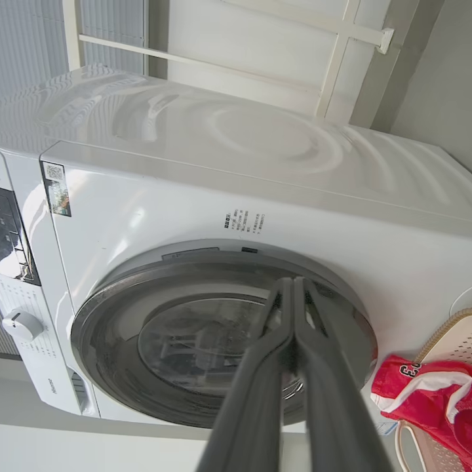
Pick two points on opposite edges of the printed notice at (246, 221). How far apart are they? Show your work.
True span ≈ 5.1 cm
Edges: (225, 216), (263, 225)
Span in the image = sqrt((263 - 225)^2 + (225 - 216)^2) = 39 px
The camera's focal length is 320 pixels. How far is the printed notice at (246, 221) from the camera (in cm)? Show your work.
Depth = focal length * true span / span in the image = 320 * 5.1 / 39 = 41.8 cm
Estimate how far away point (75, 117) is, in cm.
45.6
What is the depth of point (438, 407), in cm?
54.1
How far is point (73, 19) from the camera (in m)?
0.973
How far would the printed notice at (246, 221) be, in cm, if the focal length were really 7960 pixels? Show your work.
Depth = focal length * true span / span in the image = 7960 * 5.1 / 39 = 1040.9 cm
